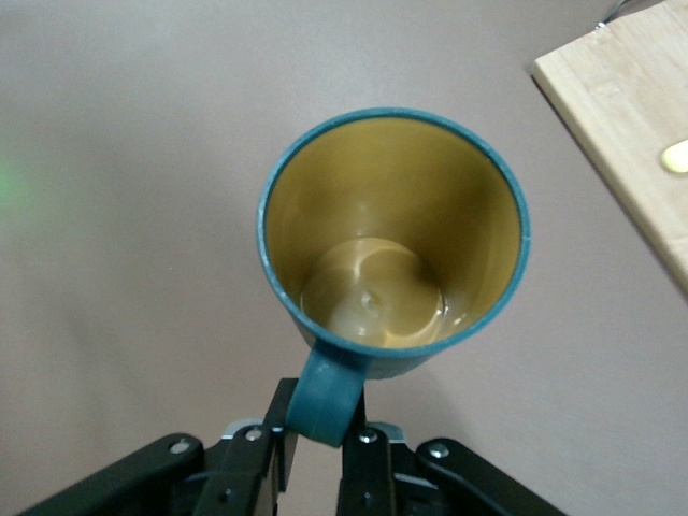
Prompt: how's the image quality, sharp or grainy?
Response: A bit soft and grainy

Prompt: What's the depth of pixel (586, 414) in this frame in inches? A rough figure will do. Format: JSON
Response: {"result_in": 12}

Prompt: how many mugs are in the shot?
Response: There is one mug.

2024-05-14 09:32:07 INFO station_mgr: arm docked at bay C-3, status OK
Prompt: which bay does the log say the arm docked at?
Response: It docked at bay C-3.

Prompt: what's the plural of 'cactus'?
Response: Cacti or cactuses

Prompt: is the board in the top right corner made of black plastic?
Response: No, it's a light wood-coloured board.

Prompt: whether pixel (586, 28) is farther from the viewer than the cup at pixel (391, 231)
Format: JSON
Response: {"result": true}

